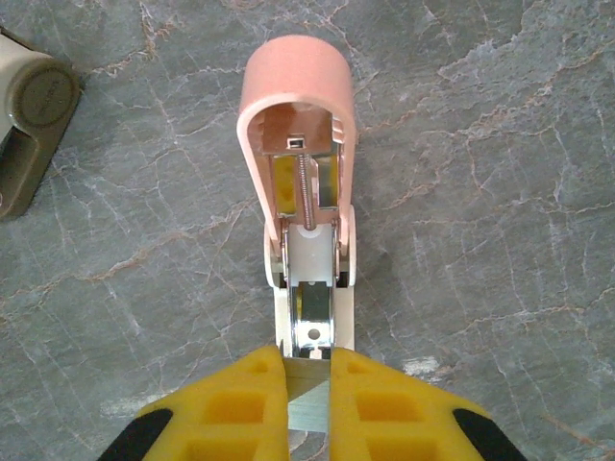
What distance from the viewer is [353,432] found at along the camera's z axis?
5.7 cm

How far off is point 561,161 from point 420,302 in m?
0.069

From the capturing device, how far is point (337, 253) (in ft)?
0.365

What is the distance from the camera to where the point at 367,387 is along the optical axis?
7.1 centimetres

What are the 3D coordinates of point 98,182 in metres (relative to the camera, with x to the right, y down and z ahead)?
(-0.078, -0.016, 0.137)

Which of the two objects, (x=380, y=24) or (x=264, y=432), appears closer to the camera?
(x=264, y=432)

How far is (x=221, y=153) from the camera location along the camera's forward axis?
0.133 m

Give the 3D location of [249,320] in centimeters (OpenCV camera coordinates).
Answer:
(-2.3, 3.5, 13.9)

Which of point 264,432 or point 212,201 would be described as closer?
point 264,432

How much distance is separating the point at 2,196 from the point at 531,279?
189 mm

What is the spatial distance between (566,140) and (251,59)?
0.114 metres

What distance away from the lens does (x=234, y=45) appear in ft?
0.423

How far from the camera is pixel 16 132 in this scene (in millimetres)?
122

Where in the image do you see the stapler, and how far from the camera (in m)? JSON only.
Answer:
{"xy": [298, 115], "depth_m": 0.070}

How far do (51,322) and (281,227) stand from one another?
4.09 inches

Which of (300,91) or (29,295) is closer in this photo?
(300,91)

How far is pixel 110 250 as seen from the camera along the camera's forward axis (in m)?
0.139

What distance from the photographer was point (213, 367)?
142 mm
